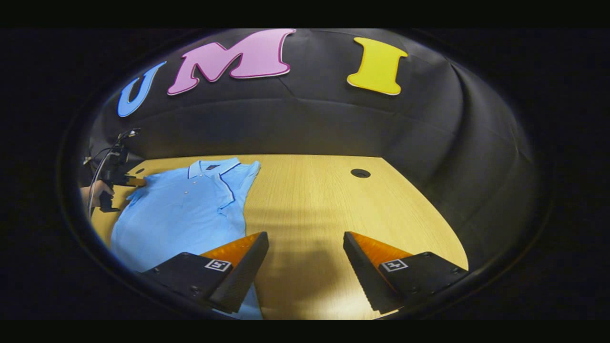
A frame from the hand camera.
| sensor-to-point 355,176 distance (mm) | 372 |
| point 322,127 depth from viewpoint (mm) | 414 |
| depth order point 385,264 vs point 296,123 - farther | point 296,123 |
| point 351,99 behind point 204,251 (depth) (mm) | 177 |
